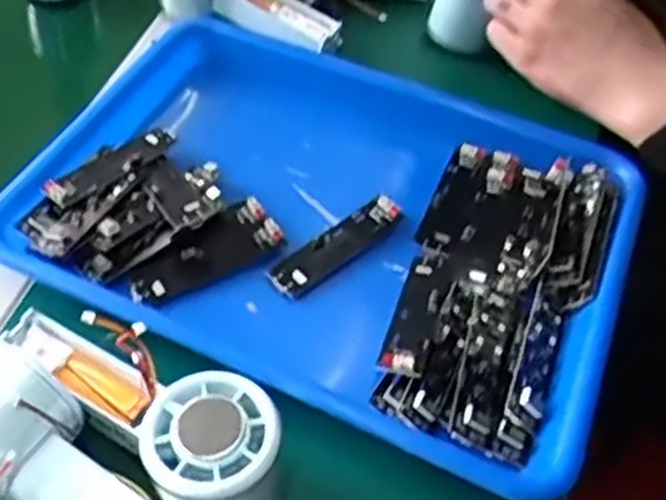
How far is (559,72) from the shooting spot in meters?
0.52

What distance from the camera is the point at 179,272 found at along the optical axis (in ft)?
1.47

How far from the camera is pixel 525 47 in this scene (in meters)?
0.52

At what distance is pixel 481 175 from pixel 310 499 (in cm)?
23.5

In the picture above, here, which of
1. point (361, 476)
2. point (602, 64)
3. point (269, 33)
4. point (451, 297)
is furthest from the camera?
point (269, 33)

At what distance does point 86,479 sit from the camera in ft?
1.10

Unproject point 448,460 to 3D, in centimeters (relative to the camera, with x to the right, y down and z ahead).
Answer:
(5.2, 9.5, 36.9)

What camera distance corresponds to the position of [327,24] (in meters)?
0.56

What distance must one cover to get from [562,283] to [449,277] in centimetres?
6.2

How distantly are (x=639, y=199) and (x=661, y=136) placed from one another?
0.04 metres

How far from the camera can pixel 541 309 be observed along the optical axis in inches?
17.49

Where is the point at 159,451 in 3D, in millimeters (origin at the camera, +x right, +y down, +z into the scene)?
(-72, 83, 324)

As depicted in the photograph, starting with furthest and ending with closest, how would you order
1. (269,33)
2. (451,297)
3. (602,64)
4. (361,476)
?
(269,33)
(602,64)
(451,297)
(361,476)

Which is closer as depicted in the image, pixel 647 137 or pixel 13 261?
pixel 13 261

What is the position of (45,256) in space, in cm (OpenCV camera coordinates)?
(-15.5, 0.4, 41.7)

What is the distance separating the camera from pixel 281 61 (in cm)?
55.1

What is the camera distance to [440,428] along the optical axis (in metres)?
0.39

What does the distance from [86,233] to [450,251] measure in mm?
210

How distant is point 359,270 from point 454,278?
0.175ft

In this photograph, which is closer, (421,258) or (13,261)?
(13,261)

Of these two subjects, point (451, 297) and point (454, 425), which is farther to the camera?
point (451, 297)

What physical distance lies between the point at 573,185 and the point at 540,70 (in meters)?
0.08

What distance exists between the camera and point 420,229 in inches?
19.05
